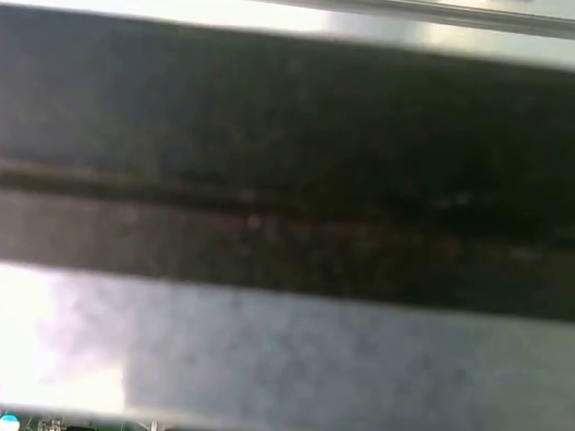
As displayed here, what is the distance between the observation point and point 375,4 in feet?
0.678

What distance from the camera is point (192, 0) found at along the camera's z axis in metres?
0.204

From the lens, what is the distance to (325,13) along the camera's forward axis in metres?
0.206

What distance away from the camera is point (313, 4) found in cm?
20.6

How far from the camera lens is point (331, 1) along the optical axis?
206mm

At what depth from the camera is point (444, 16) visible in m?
0.208

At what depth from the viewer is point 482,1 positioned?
20.8 centimetres

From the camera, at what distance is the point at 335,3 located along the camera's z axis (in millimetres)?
206
